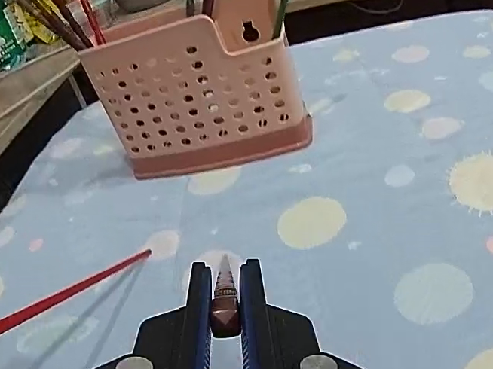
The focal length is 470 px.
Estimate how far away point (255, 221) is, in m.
0.36
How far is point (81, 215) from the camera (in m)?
0.45
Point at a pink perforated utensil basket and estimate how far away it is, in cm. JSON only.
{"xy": [193, 96], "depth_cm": 41.0}
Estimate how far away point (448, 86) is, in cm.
43.0
